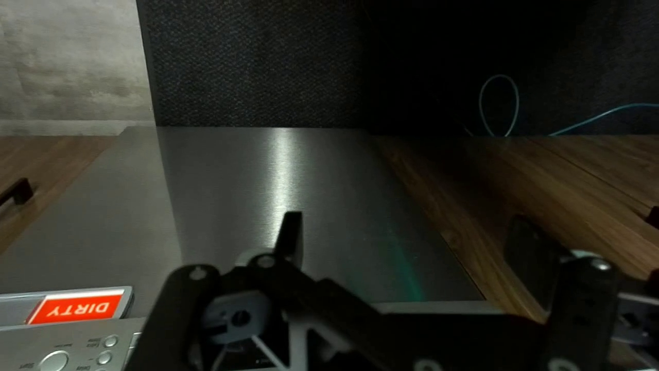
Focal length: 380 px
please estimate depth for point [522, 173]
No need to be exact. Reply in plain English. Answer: The distance between the lens and point [522, 173] is 0.85 m.
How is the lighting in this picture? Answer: The scene is dim, with deep shadows toward the right and a soft bright reflection on the metal surface.
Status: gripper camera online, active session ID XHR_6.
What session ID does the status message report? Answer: The status message reports session ID XHR_6.
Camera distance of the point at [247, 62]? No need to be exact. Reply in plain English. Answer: The camera depth at the point at [247, 62] is 0.95 m.
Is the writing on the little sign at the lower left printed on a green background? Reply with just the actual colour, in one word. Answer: Red
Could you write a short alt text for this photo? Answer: Black gripper parts in front of a shiny metal panel set between wood-look surfaces, with an upside-down sign at the lower left.
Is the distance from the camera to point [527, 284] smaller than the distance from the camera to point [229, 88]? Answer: Yes
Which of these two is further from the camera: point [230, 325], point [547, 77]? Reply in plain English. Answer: From the camera's viewpoint, the farther of point [230, 325] and point [547, 77] is point [547, 77].
